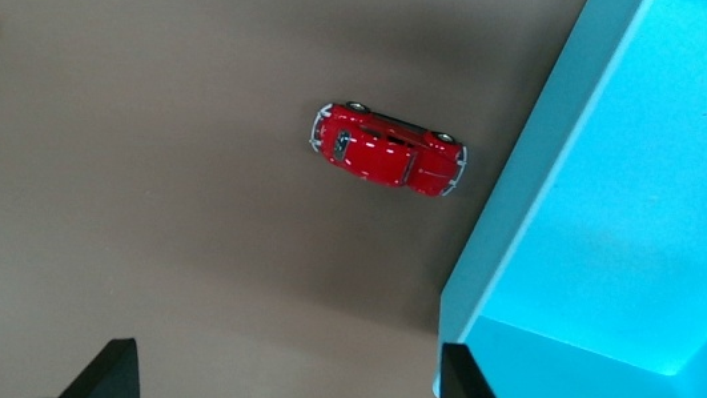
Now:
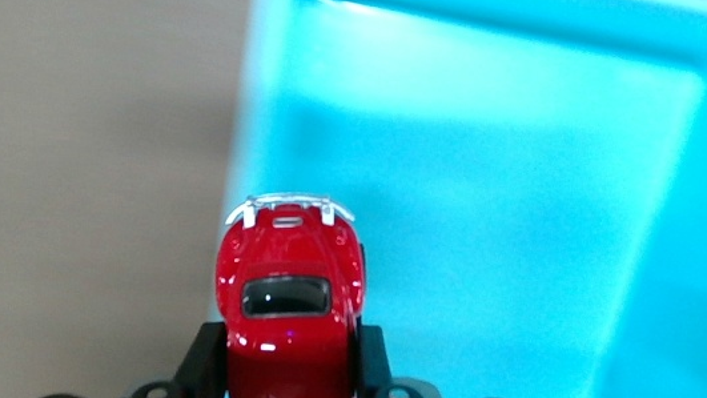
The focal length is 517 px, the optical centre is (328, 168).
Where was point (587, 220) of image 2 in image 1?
out of view
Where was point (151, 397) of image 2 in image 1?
on the gripper
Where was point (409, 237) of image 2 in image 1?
[626, 163]
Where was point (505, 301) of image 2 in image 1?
[686, 223]
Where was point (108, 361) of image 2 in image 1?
[361, 220]
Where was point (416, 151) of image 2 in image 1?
[654, 96]
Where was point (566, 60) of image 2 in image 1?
out of view
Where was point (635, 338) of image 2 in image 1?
out of view
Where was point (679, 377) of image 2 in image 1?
out of view
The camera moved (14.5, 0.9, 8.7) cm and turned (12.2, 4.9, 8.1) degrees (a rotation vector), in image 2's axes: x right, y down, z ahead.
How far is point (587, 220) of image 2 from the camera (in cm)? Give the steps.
Match in image 1: out of view, so can't triangulate
Estimated depth ≈ 30.7 cm
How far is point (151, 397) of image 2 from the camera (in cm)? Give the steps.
Match in image 1: it moves with the camera, so can't triangulate
Estimated depth ≈ 11.5 cm
